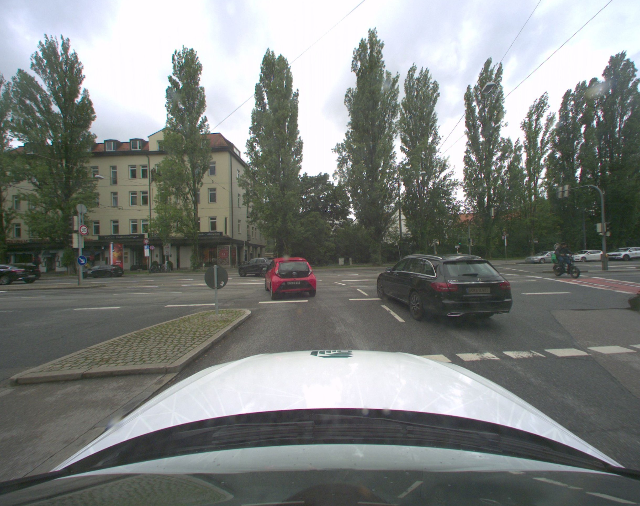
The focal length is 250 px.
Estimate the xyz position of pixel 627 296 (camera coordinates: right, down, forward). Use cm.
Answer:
(942, 132, 749)

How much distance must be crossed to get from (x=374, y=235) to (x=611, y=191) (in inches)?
1453

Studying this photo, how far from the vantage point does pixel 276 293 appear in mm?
8650

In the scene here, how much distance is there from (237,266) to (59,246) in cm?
2564

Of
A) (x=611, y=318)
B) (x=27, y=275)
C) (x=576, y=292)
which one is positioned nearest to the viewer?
(x=611, y=318)

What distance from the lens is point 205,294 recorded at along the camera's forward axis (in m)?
10.9

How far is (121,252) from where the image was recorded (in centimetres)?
3438

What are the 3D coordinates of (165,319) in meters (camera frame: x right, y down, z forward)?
(-4.05, 1.71, 6.80)

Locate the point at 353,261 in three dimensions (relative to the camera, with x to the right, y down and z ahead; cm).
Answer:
(523, 130, 3954)

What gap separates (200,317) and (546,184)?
4879 centimetres

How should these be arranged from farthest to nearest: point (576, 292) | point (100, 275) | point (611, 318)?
point (100, 275) → point (576, 292) → point (611, 318)

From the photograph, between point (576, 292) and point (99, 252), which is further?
point (99, 252)

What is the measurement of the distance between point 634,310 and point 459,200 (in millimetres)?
36174

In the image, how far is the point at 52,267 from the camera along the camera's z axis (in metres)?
40.2

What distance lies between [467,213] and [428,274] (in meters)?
40.5

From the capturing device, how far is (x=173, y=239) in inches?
1463

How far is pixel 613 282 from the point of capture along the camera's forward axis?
1038 cm

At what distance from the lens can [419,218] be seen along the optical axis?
36.6 m

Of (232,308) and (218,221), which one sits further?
(218,221)

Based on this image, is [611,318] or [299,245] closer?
[611,318]

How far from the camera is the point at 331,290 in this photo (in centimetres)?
1051

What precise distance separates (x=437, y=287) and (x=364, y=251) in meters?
33.6

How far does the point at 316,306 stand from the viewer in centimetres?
750
